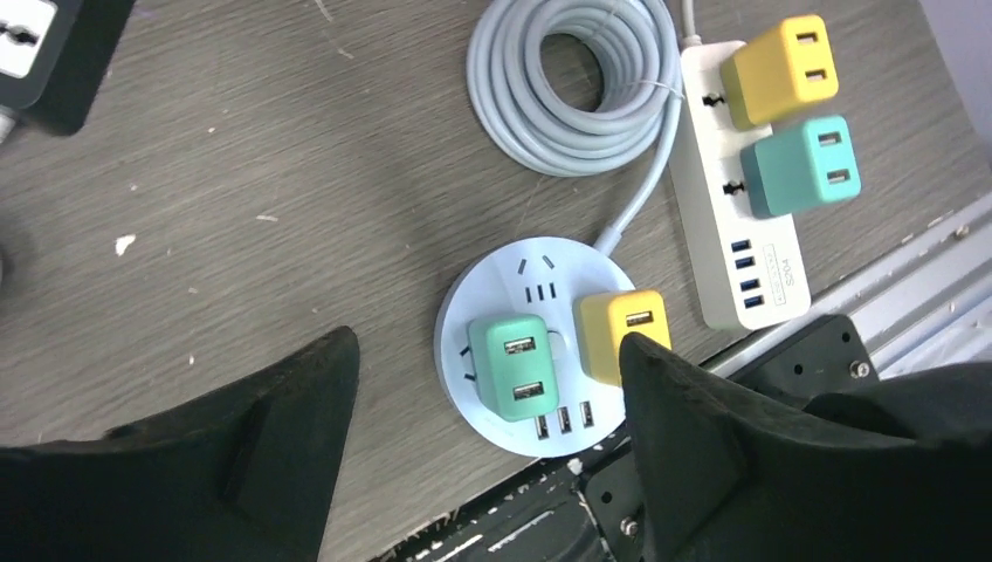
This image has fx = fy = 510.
To push the white power strip off the nearer of the photo's left and right edges, which side of it do I poke, right or left? left
Which way do you tap the round white socket, right or left in this view, to open the gap between it and the yellow cube @ [777, 69]? left
Which direction, right or left, would the green plug need to go to end up on the other side of the white power strip as seen by the camera? right
If the camera pans steadily, which direction, left or right, keeps the teal cube @ [801, 164] in view the longest? right
Listing the round white socket and the yellow cube @ [777, 69] by position from left to right, someone accidentally reversed the order. Which ended up last, the round white socket or the yellow cube @ [777, 69]? the round white socket
Someone named the side of the teal cube @ [801, 164] that the green plug is on and got it right. Which side did they name, right or left? left
